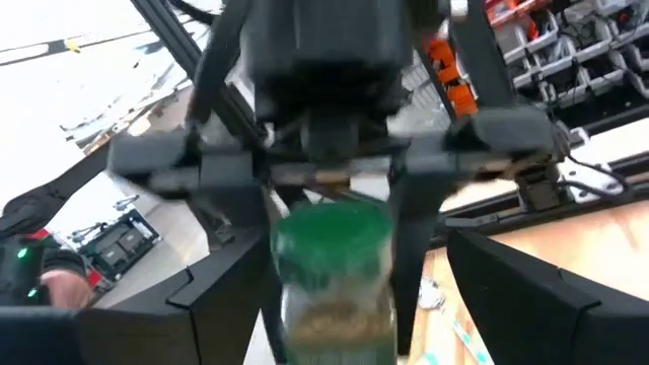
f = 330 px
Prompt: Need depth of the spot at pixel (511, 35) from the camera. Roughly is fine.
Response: 171 centimeters or so.

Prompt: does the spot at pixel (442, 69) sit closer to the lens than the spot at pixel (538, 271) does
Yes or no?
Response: no

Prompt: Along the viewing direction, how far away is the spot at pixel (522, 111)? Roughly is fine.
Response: Approximately 13 centimeters.

